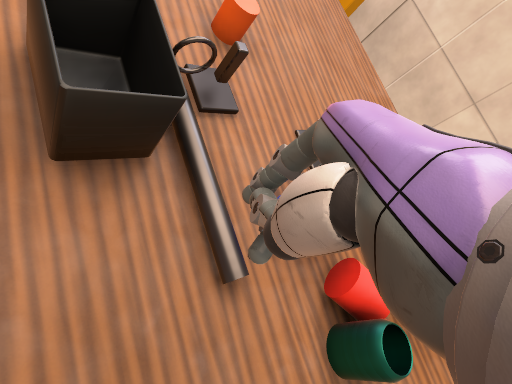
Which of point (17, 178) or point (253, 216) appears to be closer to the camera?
point (253, 216)

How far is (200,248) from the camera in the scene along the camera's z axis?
31.1 cm

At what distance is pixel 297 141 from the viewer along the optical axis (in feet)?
0.509

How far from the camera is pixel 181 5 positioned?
0.449 metres

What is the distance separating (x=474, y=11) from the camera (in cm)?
119.5

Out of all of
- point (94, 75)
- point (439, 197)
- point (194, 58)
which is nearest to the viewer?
point (439, 197)

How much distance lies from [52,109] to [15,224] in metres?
0.092

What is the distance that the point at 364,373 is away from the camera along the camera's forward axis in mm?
314

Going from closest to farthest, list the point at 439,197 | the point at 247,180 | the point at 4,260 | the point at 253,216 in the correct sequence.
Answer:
the point at 439,197 < the point at 253,216 < the point at 4,260 < the point at 247,180

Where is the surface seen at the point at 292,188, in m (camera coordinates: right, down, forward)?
(0.012, -0.001, 0.105)

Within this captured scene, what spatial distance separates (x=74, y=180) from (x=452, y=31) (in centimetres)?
152.5

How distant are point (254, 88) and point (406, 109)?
121.1 cm

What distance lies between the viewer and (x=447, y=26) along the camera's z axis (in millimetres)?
1268

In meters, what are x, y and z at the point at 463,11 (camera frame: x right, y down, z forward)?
(0.826, -0.719, 1.222)

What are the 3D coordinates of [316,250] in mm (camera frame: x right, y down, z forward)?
(21, 20, 105)

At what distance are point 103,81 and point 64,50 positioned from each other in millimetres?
45

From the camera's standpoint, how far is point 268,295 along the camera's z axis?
335 mm

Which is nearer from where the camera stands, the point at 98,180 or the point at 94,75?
the point at 98,180

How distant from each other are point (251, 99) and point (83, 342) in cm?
35.7

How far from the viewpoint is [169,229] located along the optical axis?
301 millimetres

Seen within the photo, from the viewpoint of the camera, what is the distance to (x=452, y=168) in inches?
2.48

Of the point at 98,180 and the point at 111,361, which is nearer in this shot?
the point at 111,361

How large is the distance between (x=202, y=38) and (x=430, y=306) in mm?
328
